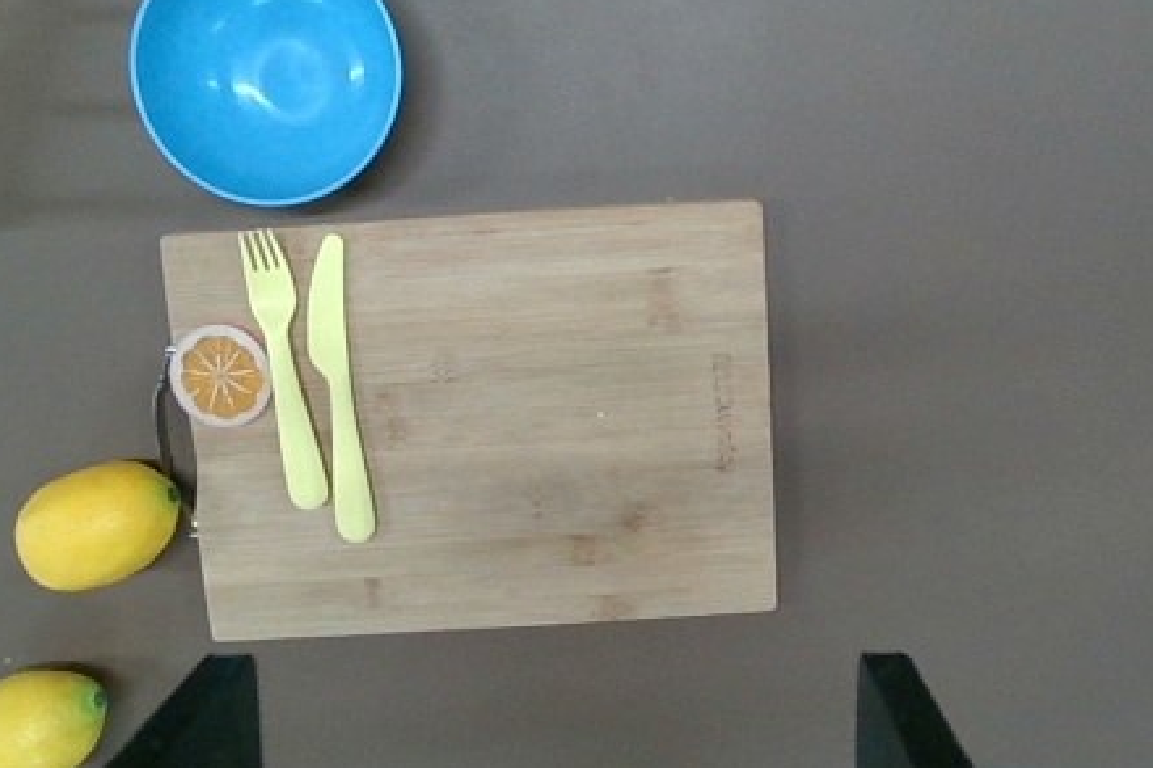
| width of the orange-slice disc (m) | 0.054 |
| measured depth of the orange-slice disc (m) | 0.557 |
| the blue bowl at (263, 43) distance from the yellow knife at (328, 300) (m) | 0.140 |
